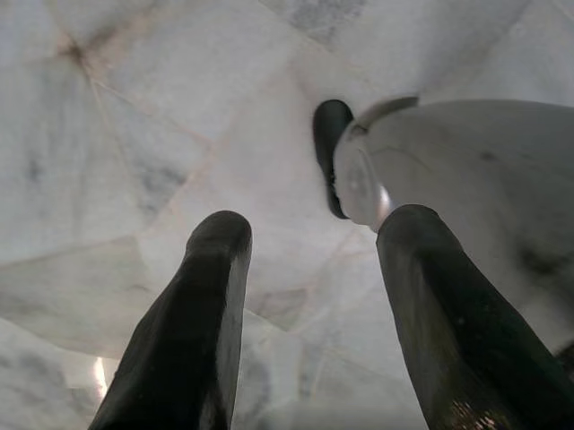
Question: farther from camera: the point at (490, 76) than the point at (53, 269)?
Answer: No.

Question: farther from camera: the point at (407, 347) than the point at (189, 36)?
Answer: No.

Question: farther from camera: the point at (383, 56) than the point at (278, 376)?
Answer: No.

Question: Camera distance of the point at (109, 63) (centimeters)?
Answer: 53.5 centimeters.

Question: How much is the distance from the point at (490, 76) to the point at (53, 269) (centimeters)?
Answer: 79.8 centimeters.

